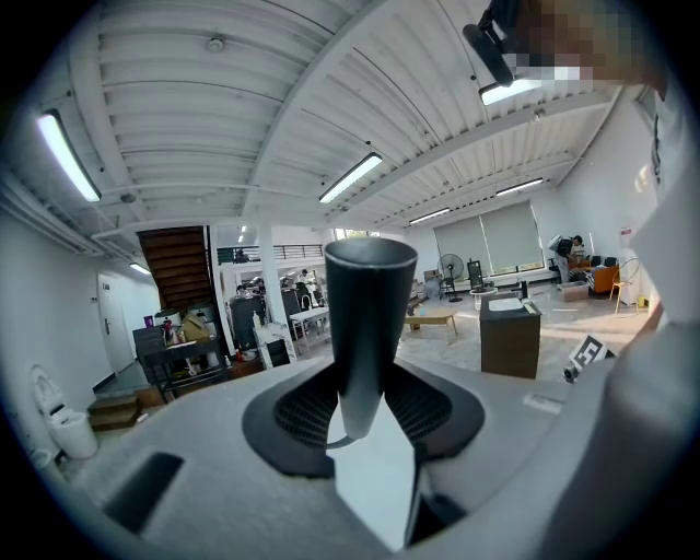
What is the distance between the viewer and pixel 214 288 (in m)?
2.286

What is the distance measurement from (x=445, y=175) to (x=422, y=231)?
323.5 centimetres

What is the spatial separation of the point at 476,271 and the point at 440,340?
131.22 inches

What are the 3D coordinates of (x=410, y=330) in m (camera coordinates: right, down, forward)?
(1.139, 1.116, 3.195)

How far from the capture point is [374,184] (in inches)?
105.24

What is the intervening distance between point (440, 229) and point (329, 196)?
4.537 metres

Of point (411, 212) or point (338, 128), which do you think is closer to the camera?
point (338, 128)

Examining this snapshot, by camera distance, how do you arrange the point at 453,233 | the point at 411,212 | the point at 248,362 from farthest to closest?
1. the point at 453,233
2. the point at 411,212
3. the point at 248,362

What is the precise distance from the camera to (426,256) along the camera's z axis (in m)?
5.927

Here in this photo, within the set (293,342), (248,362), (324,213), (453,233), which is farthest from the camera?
(453,233)

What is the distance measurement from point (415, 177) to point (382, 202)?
1087 mm

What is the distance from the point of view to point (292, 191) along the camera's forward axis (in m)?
2.280

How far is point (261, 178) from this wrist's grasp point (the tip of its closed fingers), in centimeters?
239.1

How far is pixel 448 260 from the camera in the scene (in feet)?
15.014

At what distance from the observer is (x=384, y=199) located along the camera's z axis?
3488 millimetres

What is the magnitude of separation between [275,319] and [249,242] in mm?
6826

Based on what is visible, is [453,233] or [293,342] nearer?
[293,342]

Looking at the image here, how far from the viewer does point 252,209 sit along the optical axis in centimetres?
260.5

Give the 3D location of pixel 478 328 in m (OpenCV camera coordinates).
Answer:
(2.141, 0.907, 2.403)

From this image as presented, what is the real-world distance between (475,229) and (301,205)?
524.2 cm

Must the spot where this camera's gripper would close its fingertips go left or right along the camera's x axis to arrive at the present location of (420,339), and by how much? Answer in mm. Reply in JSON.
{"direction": "right", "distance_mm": 1138}

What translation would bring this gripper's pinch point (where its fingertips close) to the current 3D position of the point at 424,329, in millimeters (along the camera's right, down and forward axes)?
(1391, 1016, 2969)

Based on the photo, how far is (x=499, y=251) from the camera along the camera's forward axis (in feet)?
13.906

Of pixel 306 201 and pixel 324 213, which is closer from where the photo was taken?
pixel 306 201

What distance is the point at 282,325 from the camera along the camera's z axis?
231.8 centimetres

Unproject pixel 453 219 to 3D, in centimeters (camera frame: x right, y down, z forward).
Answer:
(327.4, -191.6, 486.8)

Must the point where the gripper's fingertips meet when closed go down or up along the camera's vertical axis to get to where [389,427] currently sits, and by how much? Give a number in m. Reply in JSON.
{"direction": "down", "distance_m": 0.850}
